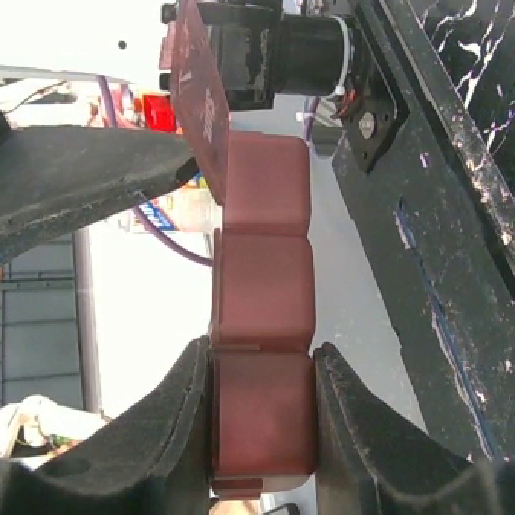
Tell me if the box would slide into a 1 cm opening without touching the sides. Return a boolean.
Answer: false
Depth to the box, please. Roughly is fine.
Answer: 13 cm
